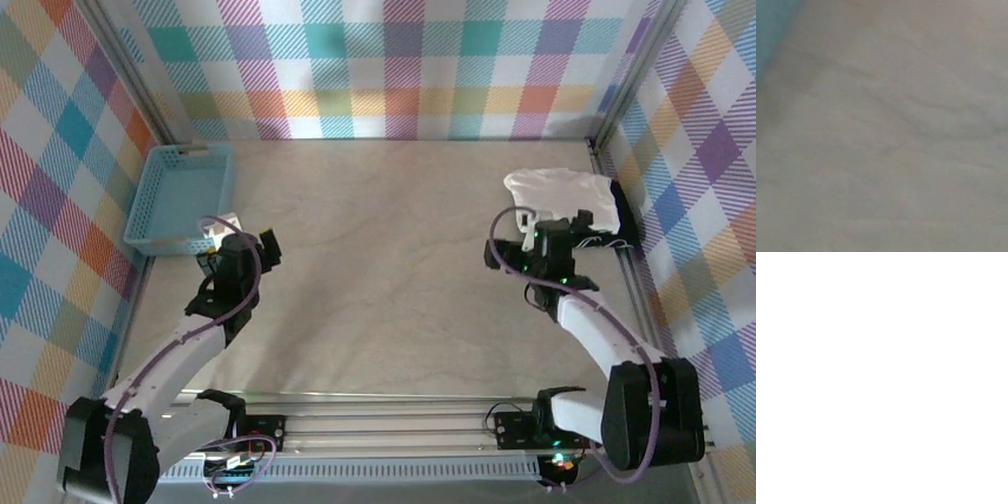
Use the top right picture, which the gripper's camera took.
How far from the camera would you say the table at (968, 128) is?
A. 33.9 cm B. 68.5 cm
A.
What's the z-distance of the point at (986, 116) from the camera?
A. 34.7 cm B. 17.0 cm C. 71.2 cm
A.
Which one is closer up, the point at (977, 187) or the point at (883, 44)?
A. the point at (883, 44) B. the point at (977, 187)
B.
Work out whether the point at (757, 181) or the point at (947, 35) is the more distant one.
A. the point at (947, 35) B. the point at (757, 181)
A.
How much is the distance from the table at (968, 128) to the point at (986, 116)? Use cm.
1.8 cm.
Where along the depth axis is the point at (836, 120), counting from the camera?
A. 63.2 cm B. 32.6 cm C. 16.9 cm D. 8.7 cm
B.
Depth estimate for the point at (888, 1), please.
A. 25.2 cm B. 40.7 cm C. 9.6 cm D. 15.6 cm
B.
